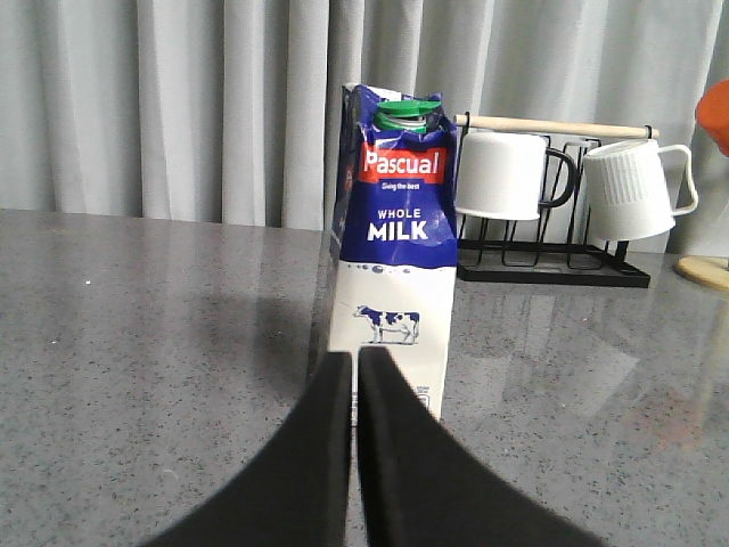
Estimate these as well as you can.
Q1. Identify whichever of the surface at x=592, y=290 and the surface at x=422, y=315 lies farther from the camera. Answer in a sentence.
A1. Of the surface at x=592, y=290 and the surface at x=422, y=315, the camera is farther from the surface at x=592, y=290.

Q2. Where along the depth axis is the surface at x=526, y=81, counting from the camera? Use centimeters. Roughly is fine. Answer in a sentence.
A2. The camera is separated from the surface at x=526, y=81 by 76 cm.

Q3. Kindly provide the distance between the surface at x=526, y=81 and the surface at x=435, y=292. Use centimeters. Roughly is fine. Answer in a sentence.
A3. The segment joining the surface at x=526, y=81 and the surface at x=435, y=292 has a length of 55 cm.

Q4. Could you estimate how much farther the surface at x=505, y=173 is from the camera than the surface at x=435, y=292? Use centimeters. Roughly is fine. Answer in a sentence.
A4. The range offset of the surface at x=505, y=173 beyond the surface at x=435, y=292 is 26 cm.

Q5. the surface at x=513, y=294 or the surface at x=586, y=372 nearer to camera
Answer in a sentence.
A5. Between the surface at x=586, y=372 and the surface at x=513, y=294, the nearer to the camera turns out to be the surface at x=586, y=372.

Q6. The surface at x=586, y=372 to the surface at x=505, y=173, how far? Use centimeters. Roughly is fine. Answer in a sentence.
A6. The distance of the surface at x=586, y=372 from the surface at x=505, y=173 is about 22 cm.

